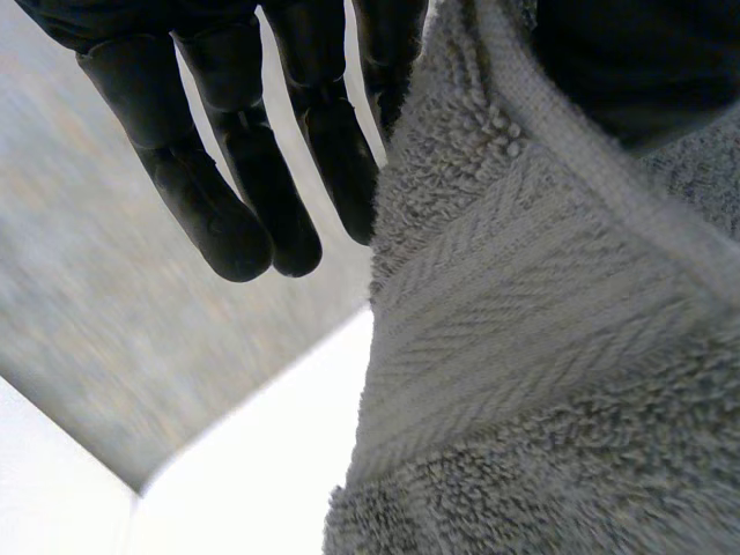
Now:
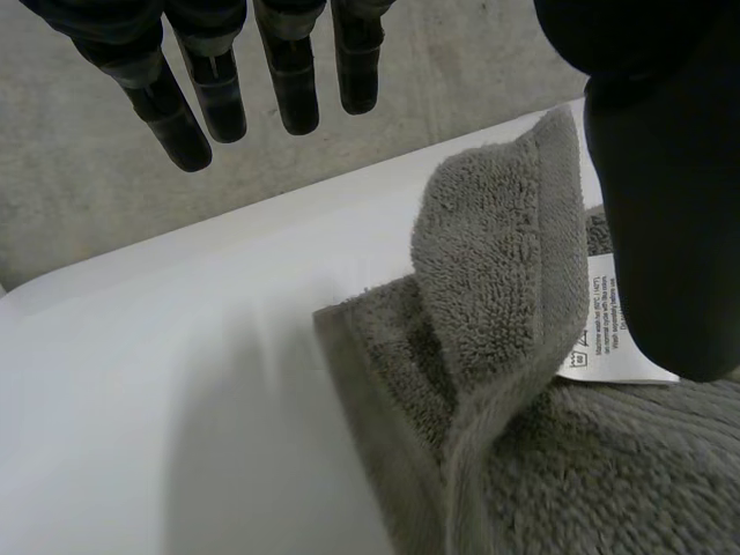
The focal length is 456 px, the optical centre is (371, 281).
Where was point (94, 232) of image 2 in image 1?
[186, 427]
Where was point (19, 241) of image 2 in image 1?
[136, 453]
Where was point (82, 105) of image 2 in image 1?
[155, 342]
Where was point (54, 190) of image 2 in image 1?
[151, 407]
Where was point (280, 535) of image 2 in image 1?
out of view
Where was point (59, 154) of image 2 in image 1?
[148, 381]
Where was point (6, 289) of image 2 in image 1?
[137, 492]
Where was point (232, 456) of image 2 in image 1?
out of view
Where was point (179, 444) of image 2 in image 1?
out of view
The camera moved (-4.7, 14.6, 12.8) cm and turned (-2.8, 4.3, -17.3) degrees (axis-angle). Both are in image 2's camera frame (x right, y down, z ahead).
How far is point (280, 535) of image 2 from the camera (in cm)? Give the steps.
In image 1: out of view, so can't triangulate
Depth ≈ 21.0 cm
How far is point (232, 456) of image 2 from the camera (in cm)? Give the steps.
In image 1: out of view, so can't triangulate
Depth ≈ 25.5 cm
